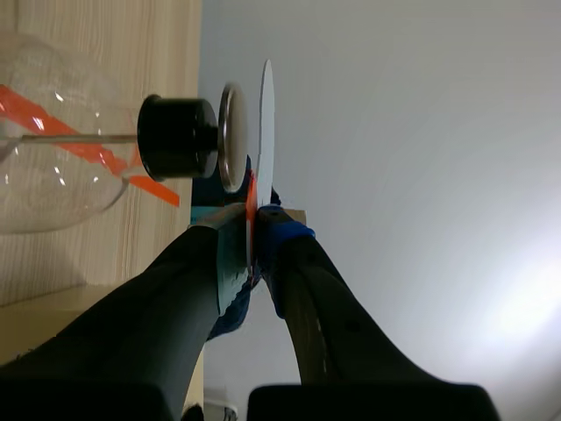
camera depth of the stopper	14.2 centimeters.
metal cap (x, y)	(230, 137)
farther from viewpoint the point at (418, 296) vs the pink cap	Pink cap not visible.
